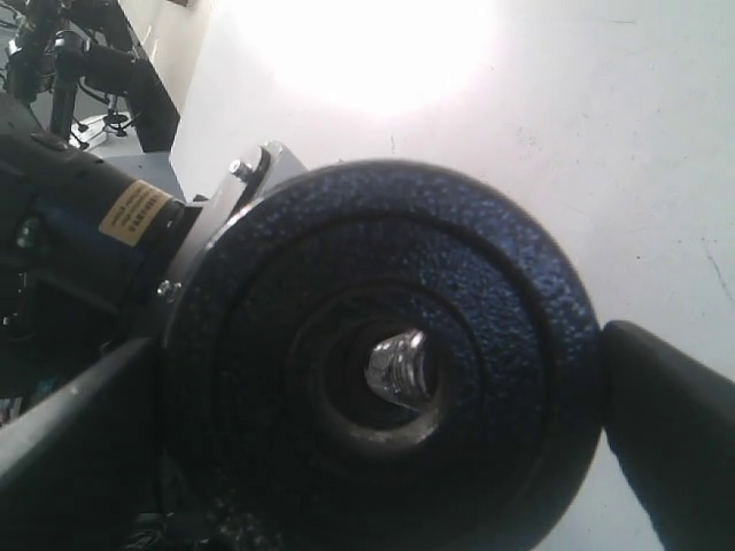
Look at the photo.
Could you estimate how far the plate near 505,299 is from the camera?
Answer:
3.9 inches
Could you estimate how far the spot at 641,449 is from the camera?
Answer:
3.6 inches
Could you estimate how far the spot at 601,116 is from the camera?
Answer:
13.1 inches
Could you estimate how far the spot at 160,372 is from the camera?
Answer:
3.8 inches
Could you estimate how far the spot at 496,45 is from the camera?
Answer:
16.4 inches
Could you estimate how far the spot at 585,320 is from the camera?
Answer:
3.9 inches
